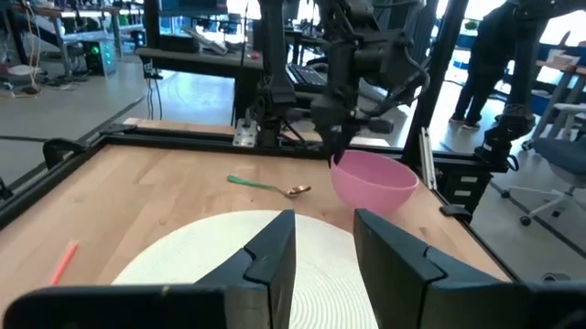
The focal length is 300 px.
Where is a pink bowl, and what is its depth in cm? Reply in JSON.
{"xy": [389, 177], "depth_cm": 56.6}
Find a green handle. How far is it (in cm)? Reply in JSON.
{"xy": [234, 179], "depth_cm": 59.2}
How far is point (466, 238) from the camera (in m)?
0.505
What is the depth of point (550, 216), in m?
2.196
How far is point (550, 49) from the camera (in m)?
3.389
